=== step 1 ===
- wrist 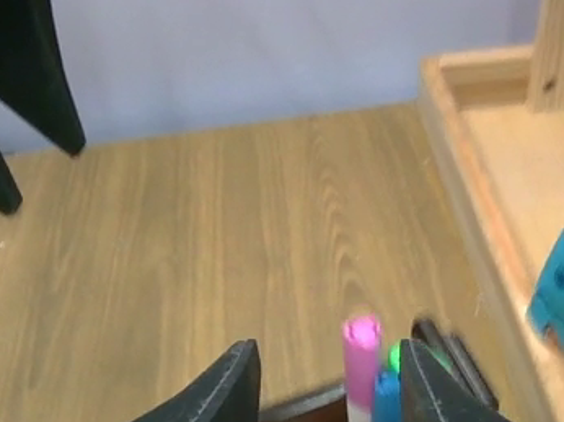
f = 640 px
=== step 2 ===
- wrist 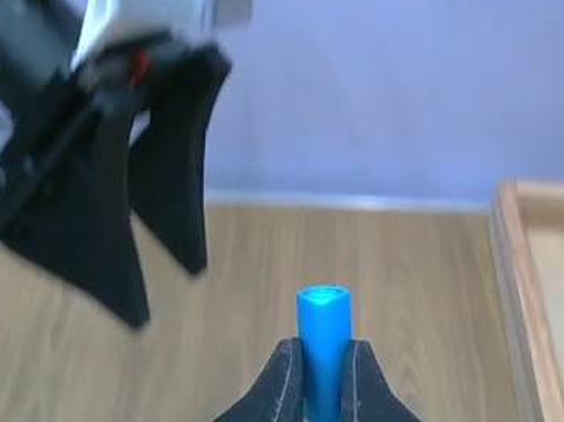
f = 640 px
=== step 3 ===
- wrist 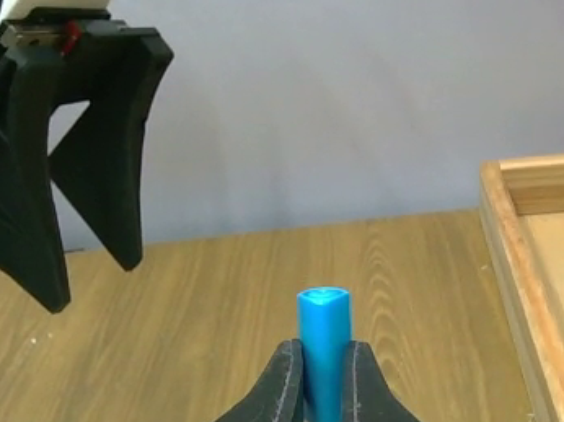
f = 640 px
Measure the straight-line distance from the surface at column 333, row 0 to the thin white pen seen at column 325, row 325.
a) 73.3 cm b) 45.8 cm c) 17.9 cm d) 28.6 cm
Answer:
b)
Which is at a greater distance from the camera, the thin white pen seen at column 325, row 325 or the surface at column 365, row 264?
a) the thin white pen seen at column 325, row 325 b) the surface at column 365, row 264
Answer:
b)
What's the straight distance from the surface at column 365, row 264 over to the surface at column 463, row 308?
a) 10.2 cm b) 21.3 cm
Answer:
a)
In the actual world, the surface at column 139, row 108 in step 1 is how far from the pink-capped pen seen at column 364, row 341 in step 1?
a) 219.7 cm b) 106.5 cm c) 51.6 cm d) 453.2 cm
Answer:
c)
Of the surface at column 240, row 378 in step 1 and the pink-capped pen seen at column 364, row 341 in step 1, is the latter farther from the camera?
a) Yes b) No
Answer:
a)
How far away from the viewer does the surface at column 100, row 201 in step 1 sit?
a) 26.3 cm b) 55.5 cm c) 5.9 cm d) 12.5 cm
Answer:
b)
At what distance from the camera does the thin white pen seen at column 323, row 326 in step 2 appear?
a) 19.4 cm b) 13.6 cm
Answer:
b)
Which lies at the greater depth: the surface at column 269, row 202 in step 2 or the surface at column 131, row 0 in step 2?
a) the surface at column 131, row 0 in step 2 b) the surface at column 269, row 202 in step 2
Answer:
b)
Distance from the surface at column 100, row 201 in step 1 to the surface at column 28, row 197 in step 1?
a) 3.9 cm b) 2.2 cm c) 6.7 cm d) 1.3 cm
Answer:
c)
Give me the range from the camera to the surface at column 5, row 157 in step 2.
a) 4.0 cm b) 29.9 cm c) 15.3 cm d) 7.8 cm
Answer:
b)
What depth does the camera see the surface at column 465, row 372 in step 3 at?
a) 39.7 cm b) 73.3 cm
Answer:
a)
